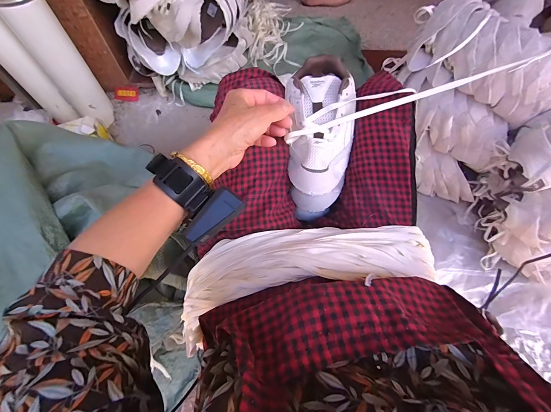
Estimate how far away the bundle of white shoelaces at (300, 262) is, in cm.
37.0
